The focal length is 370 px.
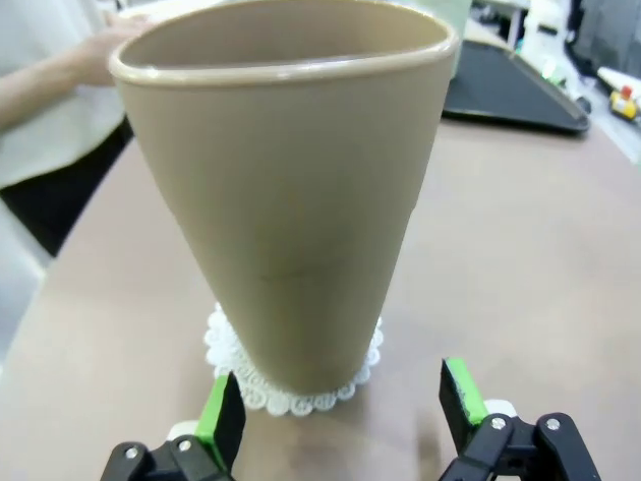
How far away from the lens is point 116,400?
168mm

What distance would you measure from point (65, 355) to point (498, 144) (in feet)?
1.34

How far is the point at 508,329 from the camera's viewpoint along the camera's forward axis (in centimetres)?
19.7

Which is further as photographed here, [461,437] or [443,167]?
[443,167]

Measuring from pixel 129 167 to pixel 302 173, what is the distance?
1.040ft

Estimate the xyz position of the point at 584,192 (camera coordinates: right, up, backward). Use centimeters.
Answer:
(25.3, 4.7, -29.1)

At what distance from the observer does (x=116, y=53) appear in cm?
7.4

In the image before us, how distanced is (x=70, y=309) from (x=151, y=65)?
19.3cm

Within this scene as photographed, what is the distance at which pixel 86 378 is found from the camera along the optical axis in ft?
0.57

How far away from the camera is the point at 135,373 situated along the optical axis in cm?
18.0

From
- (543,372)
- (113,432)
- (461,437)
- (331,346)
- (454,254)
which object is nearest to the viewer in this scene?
(461,437)

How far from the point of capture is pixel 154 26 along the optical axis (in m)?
0.09

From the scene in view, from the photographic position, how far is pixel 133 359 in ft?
0.61

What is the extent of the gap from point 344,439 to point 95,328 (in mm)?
163

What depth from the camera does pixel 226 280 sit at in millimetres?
101

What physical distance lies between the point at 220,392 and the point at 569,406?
0.18 m

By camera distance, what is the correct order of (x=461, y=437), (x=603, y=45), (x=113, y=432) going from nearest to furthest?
(x=461, y=437)
(x=113, y=432)
(x=603, y=45)

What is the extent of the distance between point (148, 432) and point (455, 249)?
0.22 meters

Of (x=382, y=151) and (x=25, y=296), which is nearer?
(x=382, y=151)

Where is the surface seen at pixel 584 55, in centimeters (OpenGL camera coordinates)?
(291.7, 206.8, -298.3)

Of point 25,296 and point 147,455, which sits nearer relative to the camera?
point 147,455

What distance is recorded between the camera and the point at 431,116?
77mm

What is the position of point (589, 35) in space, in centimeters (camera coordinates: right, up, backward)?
(292.0, 225.5, -280.0)
